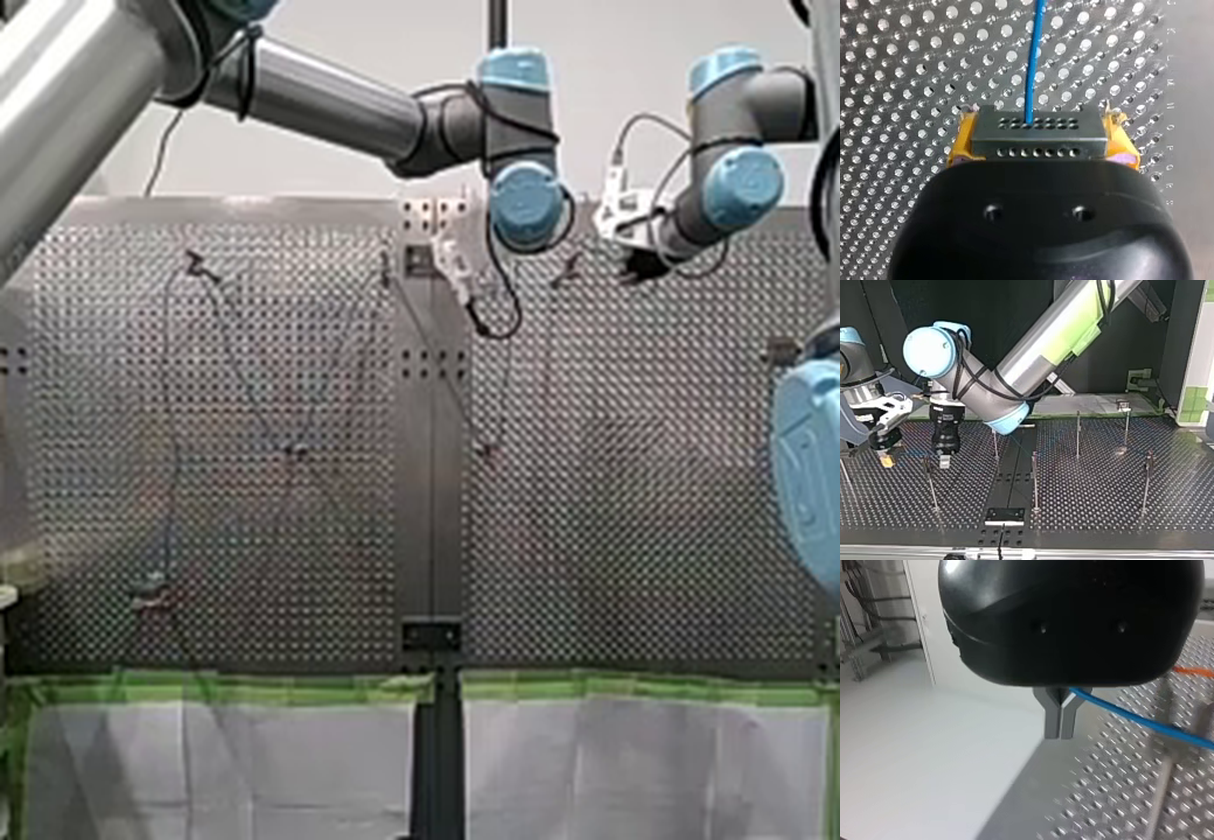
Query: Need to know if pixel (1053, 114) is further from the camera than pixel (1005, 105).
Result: nope
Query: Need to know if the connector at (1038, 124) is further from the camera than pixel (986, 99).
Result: nope
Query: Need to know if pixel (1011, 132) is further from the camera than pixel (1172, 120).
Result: nope
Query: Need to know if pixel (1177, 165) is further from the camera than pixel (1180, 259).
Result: yep
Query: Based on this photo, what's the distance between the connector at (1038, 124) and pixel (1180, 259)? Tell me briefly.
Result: The 3D distance between the connector at (1038, 124) and pixel (1180, 259) comes to 6.1 cm.
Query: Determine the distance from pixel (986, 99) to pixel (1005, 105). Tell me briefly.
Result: Measured in 3D, the distance from pixel (986, 99) to pixel (1005, 105) is 1.7 cm.
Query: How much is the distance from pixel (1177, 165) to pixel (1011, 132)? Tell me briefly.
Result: distance from pixel (1177, 165) to pixel (1011, 132) is roughly 24.6 cm
